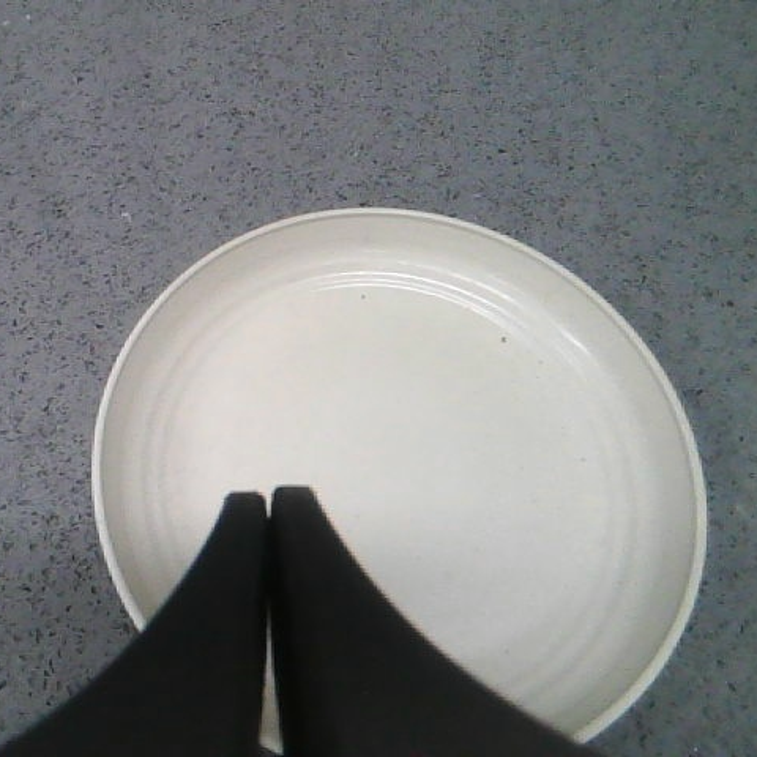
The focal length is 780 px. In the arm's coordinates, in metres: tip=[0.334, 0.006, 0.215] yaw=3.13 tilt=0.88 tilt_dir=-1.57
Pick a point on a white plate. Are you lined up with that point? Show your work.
White plate: pixel (489, 434)
Where the gripper would land if lowered vertically: (258, 663)
Error right in the image ≈ 0.083 m
Error up in the image ≈ 0.076 m
Image right, in the arm's axes = (cos(yaw), sin(yaw)) = (cos(3.13), sin(3.13)) = (-1.000, 0.012)
Image up, in the arm's axes = (-sin(yaw), cos(yaw)) = (-0.012, -1.000)
Move = error right * image right + error up * image up = 0.083 * (-1.000, 0.012) + 0.076 * (-0.012, -1.000) = (-0.084, -0.075) m
Goal = tip + move = (0.334, 0.006) + (-0.084, -0.075) = (0.250, -0.069) m
Length of the move = sqrt((-0.084)^2 + (-0.075)^2) = 0.113 m
Lined up (within 0.02 m)? 0.113 >= 0.02, so no
